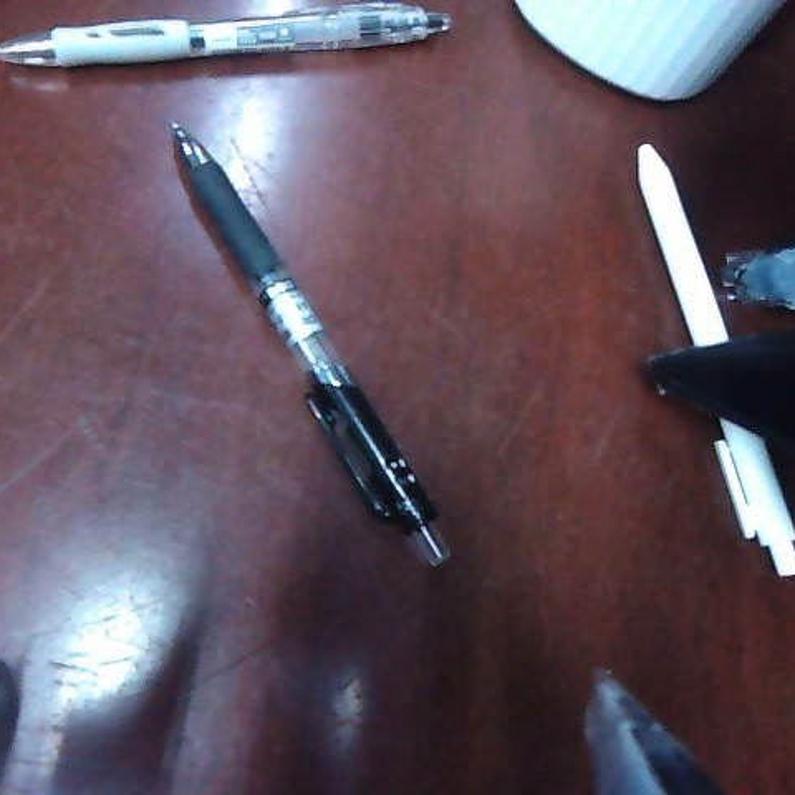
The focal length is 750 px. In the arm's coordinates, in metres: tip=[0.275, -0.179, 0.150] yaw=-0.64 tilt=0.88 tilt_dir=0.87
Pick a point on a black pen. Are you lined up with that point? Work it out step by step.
Black pen: pixel (365, 446)
Spot straight below the gripper: (306, 698)
Error right in the image ≈ 0.012 m
Error up in the image ≈ 0.065 m
Image right, in the arm's axes = (cos(yaw), sin(yaw)) = (cos(-0.64), sin(-0.64)) = (0.802, -0.597)
Image up, in the arm's axes = (-sin(yaw), cos(yaw)) = (0.597, 0.802)
Move = error right * image right + error up * image up = 0.012 * (0.802, -0.597) + 0.065 * (0.597, 0.802) = (0.048, 0.045) m
Goal = tip + move = (0.275, -0.179) + (0.048, 0.045) = (0.323, -0.134) m
Distance to move = sqrt(0.048^2 + 0.045^2) = 0.066 m
Lined up (within 0.02 m)? 0.066 >= 0.02, so no
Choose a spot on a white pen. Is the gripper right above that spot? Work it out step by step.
White pen: pixel (757, 501)
Spot straight below the gripper: (306, 698)
Error right in the image ≈ 0.132 m
Error up in the image ≈ 0.059 m
Image right, in the arm's axes = (cos(yaw), sin(yaw)) = (cos(-0.64), sin(-0.64)) = (0.802, -0.597)
Image up, in the arm's axes = (-sin(yaw), cos(yaw)) = (0.597, 0.802)
Move = error right * image right + error up * image up = 0.132 * (0.802, -0.597) + 0.059 * (0.597, 0.802) = (0.141, -0.031) m
Goal = tip + move = (0.275, -0.179) + (0.141, -0.031) = (0.416, -0.210) m
Distance to move = sqrt(0.141^2 + (-0.031)^2) = 0.144 m
Lined up (within 0.02 m)? 0.144 >= 0.02, so no
